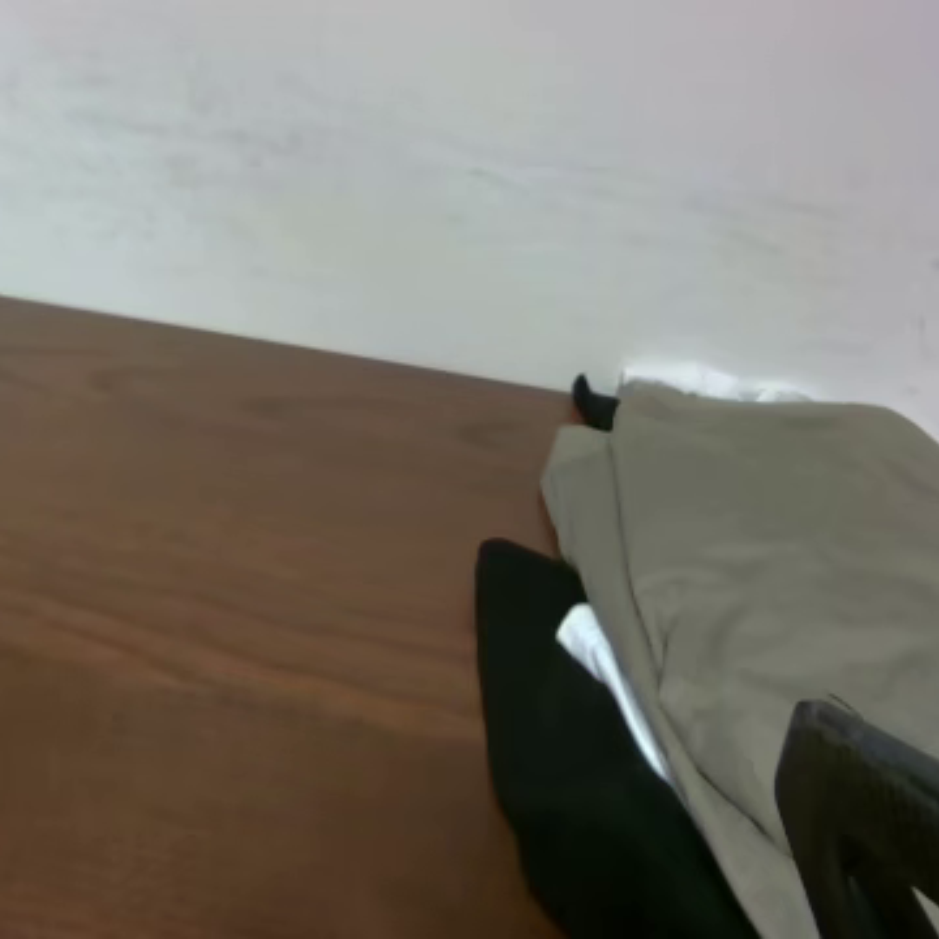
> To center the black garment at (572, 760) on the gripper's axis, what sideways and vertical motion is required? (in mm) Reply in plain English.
Aligning the claw with the black garment at (572, 760) in the gripper's frame takes 79 mm right and 156 mm down.
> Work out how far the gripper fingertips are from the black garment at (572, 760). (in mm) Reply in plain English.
The distance separating the black garment from the fingertips is 242 mm.
